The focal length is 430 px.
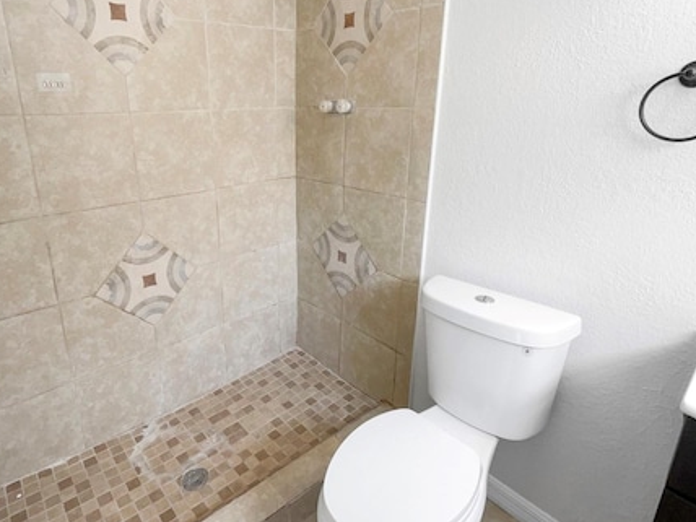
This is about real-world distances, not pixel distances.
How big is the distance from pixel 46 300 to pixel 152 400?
0.61 metres

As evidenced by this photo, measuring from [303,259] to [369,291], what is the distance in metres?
0.40

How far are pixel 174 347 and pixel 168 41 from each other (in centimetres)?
115

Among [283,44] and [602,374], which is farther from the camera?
[283,44]

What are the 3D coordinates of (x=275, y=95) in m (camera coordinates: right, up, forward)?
(-0.30, 0.68, 1.67)

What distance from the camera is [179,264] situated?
5.24 feet

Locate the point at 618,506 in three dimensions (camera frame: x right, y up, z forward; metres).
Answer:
(0.70, -0.64, 1.33)

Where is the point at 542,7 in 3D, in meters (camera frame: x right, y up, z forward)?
(0.48, 0.64, 1.10)

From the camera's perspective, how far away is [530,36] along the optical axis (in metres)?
1.13

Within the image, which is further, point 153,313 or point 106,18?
point 153,313

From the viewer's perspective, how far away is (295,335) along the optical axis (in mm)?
2163

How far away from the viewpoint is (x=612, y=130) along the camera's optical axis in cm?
108

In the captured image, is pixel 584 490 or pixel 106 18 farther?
pixel 584 490

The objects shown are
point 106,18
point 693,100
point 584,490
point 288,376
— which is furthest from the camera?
point 288,376

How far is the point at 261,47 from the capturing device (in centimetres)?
156

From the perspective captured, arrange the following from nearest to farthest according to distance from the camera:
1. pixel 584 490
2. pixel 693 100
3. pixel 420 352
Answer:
pixel 693 100 < pixel 584 490 < pixel 420 352

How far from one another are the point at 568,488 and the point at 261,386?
116 centimetres

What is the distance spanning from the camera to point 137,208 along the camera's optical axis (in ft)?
4.62

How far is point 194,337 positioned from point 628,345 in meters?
1.44

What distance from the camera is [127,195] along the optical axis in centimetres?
137

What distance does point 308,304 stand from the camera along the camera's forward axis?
2.04 meters

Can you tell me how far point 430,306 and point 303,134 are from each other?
893 mm

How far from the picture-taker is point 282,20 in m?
1.59
